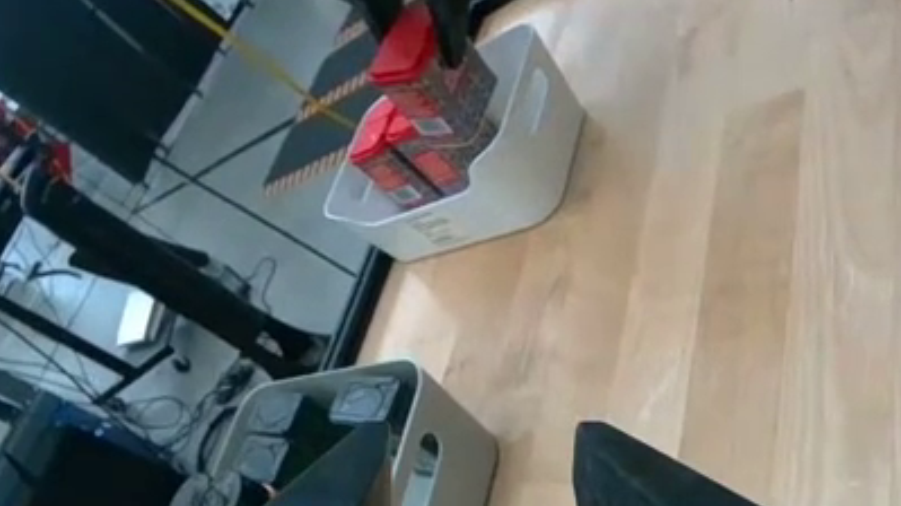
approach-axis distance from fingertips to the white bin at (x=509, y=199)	42.8 cm
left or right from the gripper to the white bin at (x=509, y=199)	right
